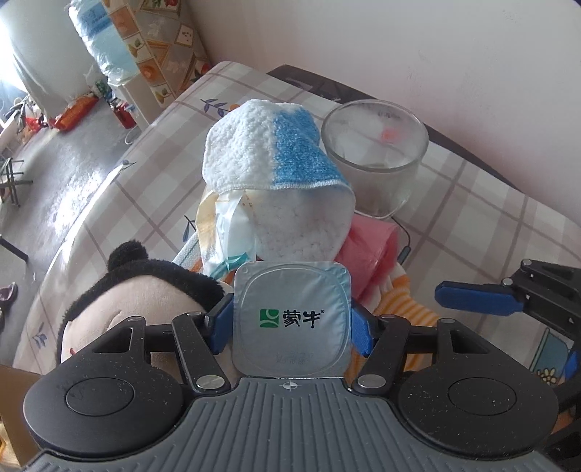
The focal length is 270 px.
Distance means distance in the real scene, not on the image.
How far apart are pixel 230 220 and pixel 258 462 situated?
13.3cm

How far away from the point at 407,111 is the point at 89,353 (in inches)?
8.89

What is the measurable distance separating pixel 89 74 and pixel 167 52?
1.676 metres

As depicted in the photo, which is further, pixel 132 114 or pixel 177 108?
pixel 132 114

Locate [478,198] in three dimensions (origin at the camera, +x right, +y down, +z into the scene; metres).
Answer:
(0.174, -0.040, 0.210)

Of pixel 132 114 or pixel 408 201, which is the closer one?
pixel 408 201

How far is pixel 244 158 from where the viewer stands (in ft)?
0.528

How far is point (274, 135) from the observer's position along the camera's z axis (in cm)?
16.1

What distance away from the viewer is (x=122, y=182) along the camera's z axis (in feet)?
0.961

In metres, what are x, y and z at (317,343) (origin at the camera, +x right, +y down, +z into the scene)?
(0.011, 0.047, 0.119)

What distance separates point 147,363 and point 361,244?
0.432ft

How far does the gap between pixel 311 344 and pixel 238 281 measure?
4.7 centimetres

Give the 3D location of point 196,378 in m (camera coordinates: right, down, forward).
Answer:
(-0.025, 0.036, 0.062)

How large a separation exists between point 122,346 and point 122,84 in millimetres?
987

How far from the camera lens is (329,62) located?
0.451 m

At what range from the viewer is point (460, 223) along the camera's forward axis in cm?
20.5

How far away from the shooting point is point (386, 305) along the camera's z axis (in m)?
0.177

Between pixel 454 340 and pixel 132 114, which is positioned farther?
pixel 132 114

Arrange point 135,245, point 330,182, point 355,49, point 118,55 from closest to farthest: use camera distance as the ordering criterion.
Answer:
point 330,182 < point 135,245 < point 355,49 < point 118,55

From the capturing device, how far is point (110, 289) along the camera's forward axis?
128 millimetres

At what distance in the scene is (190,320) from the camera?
0.093m

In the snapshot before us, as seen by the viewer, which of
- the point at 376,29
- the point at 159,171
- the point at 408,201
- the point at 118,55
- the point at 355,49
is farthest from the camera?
the point at 118,55

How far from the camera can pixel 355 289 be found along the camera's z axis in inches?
6.48
